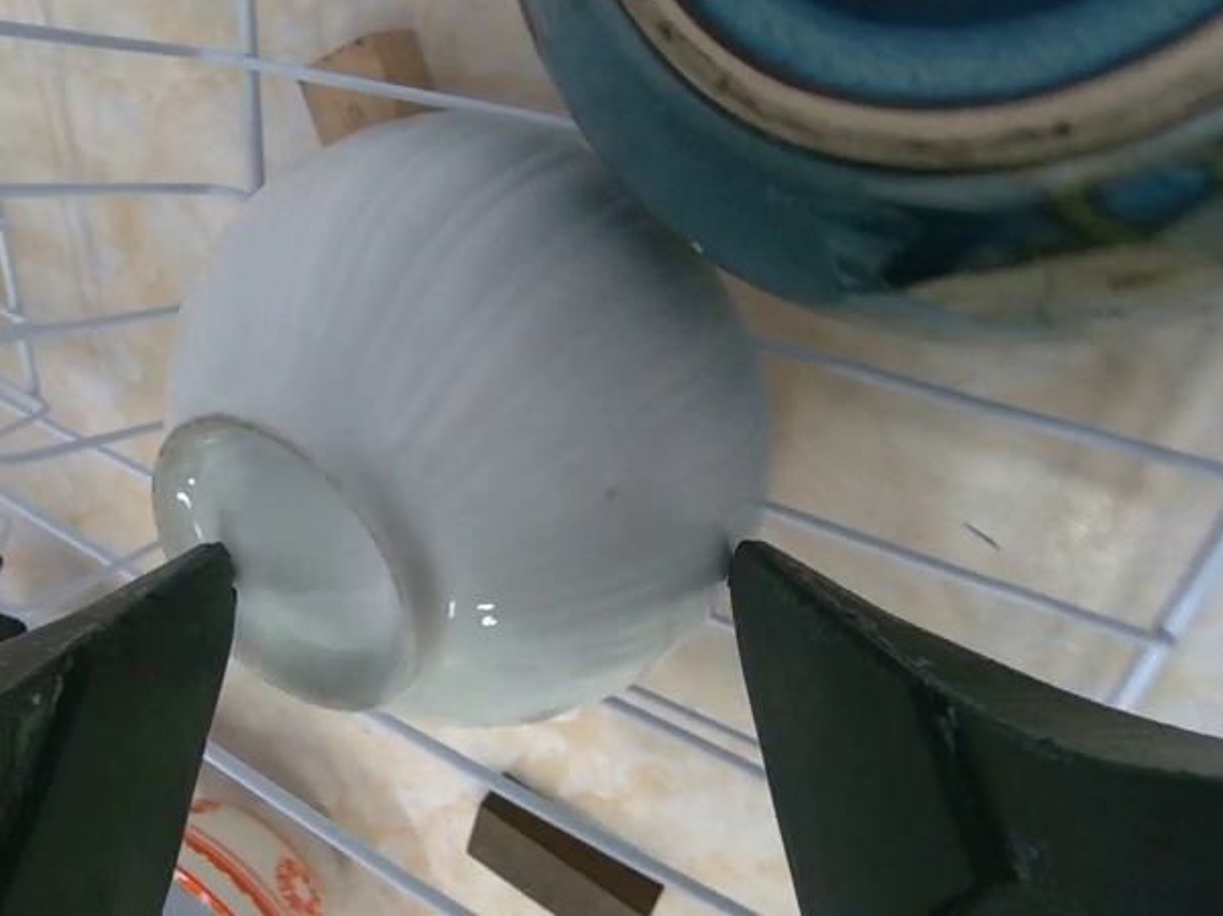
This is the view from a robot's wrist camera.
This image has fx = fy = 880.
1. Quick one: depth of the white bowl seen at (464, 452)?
Roughly 0.119 m.
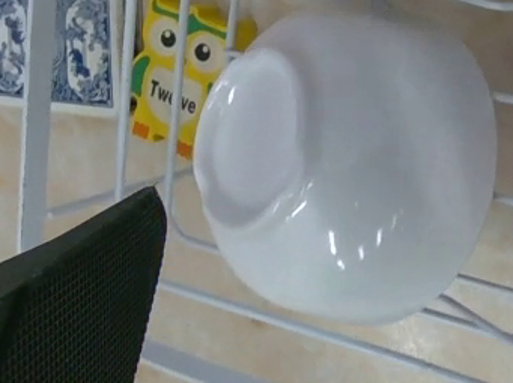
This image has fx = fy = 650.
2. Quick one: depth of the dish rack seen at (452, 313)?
Roughly 0.291 m.
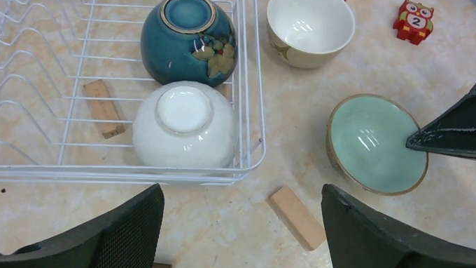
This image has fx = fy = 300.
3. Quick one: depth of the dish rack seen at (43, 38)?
Roughly 0.412 m.
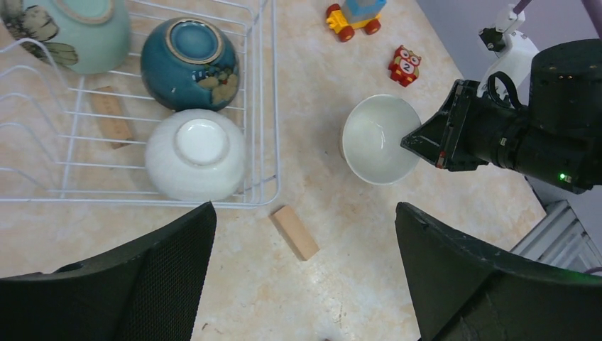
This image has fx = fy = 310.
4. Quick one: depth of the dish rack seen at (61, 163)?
Roughly 0.330 m.
